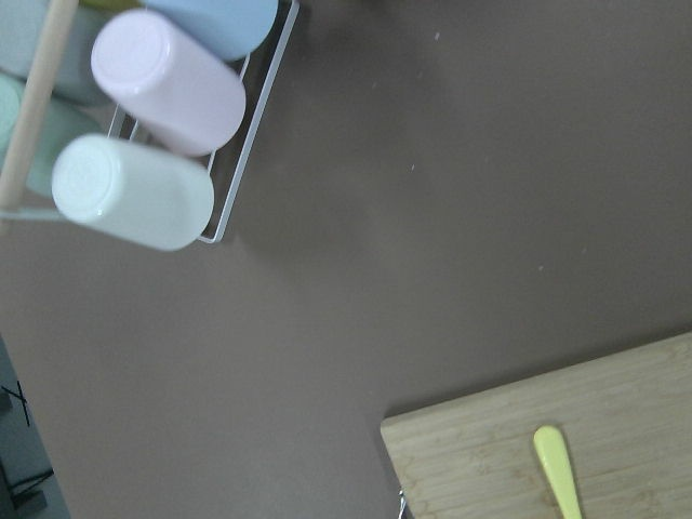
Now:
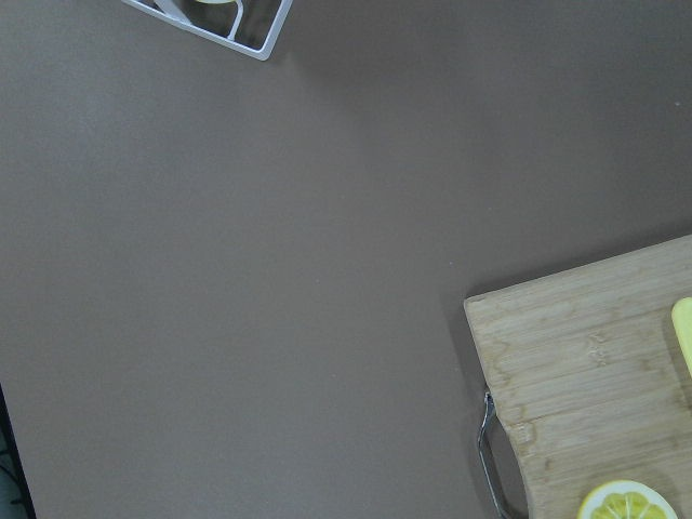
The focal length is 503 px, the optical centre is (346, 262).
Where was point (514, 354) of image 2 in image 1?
[418, 465]
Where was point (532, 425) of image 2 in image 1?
[434, 516]
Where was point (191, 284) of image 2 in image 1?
[185, 410]
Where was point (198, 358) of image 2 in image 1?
[195, 463]
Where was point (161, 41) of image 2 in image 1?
hidden
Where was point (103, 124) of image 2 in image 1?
[109, 293]
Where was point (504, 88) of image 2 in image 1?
[402, 257]
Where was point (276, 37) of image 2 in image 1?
[226, 223]
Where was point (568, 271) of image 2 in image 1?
[456, 403]
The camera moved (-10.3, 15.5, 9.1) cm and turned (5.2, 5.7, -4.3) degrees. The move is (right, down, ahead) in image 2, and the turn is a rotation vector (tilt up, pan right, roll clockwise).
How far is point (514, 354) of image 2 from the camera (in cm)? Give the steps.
Match in image 1: (418, 465)
Lens distortion: small
Without the rotation = (418, 465) rotated by (-5.2, -5.7, 4.3) degrees = (352, 522)
Parallax in y = 522 − 354 = 168 px
Pixels from centre = 522 − 262 = 260 px
Depth = (focal length × move down − pixels from centre × move ahead) ÷ parallax = (503 × 15.5 − 260 × 9.1) ÷ 168 = (7796.5 − 2366) ÷ 168 = 5430.5 ÷ 168 = 32.3 cm
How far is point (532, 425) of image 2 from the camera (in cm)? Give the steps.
Match in image 1: (434, 516)
Lens distortion: small
Without the rotation = (434, 516) rotated by (-5.2, -5.7, 4.3) degrees = (365, 577)
Parallax in x = 365 − 532 = -167 px
Pixels from centre = 365 − 346 = 19 px
Depth = (focal length × move right − pixels from centre × move ahead) ÷ parallax = (503 × (-10.3) − 19 × 9.1) ÷ (-167) = (-5180.9 − 172.9) ÷ (-167) = -5353.8 ÷ (-167) = 32.1 cm
